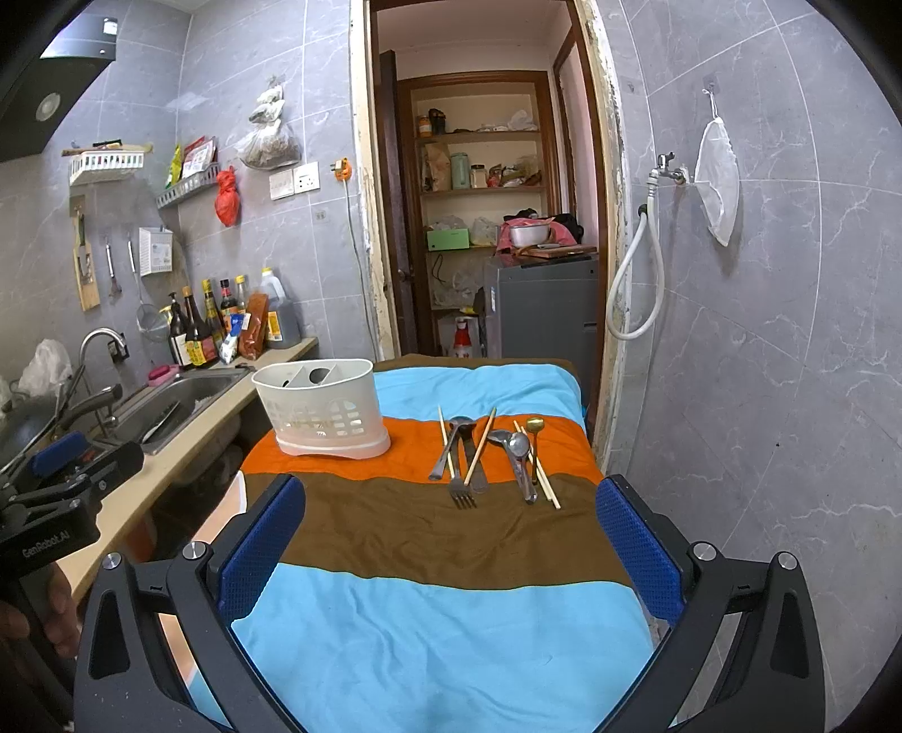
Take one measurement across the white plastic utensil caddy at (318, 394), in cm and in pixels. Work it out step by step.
Physical size ≈ 13.9 cm
Edge pixels: (315, 359), (325, 454)
Size in the image = √((325 - 315)² + (454 - 359)²) = 96 px
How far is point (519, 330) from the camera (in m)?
1.360
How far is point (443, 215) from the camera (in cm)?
207.5
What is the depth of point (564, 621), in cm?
22.8
